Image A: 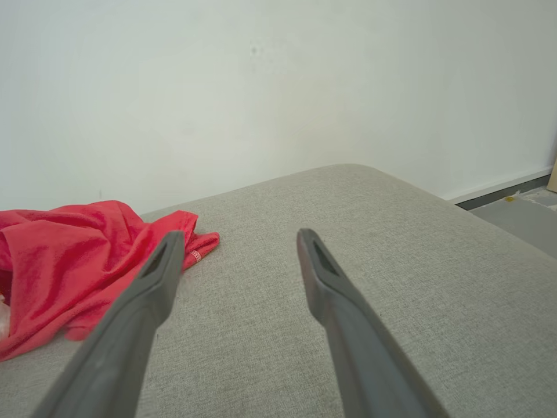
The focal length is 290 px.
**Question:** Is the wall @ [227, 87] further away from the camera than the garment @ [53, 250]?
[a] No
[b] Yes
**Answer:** [b] Yes

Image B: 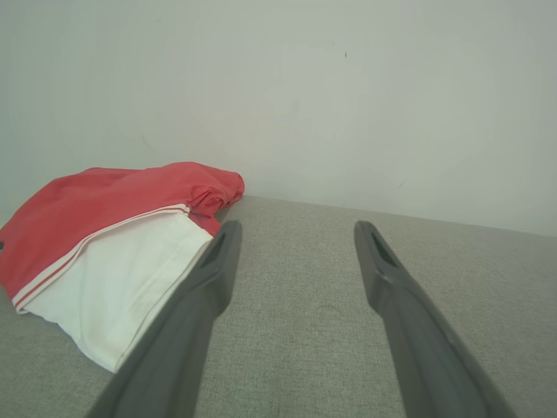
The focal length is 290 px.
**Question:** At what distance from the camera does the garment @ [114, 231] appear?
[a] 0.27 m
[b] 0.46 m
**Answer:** [a] 0.27 m

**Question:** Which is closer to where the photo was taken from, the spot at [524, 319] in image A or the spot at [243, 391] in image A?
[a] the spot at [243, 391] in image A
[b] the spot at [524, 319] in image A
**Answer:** [a] the spot at [243, 391] in image A

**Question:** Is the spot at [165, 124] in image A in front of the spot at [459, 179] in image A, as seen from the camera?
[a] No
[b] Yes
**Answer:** [b] Yes

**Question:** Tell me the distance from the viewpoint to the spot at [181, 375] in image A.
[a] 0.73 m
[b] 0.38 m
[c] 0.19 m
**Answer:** [c] 0.19 m

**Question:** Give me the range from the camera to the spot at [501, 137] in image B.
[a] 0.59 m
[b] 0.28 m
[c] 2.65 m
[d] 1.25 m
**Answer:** [a] 0.59 m

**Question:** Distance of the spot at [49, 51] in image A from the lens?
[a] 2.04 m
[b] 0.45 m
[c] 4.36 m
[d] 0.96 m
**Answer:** [b] 0.45 m

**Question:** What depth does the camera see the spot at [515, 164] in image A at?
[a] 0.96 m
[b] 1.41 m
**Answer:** [a] 0.96 m

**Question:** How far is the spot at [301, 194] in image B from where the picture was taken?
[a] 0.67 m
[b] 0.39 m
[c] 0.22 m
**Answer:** [a] 0.67 m

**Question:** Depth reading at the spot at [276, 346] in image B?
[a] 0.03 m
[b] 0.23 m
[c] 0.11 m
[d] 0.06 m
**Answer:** [b] 0.23 m

